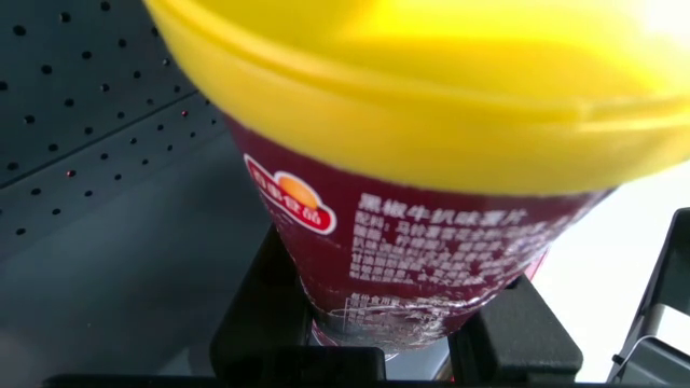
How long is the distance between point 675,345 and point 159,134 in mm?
517

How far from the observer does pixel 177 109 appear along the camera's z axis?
301mm

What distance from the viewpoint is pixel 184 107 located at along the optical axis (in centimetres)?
30.6

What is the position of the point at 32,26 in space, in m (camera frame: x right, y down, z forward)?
(-0.184, -0.102, 0.207)

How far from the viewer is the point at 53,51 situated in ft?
0.719

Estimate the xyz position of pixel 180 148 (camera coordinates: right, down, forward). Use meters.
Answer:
(-0.147, -0.046, 0.316)

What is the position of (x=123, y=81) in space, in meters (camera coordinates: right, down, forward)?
(-0.164, -0.088, 0.260)

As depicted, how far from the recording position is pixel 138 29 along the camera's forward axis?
0.823 ft

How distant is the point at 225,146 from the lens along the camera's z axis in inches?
13.13

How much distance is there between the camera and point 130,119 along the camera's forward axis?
27.5cm

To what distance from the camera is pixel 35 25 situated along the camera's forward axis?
20.7 centimetres

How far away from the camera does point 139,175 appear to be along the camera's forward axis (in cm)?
29.5

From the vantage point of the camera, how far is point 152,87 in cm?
27.8

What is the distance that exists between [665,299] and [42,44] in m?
0.597
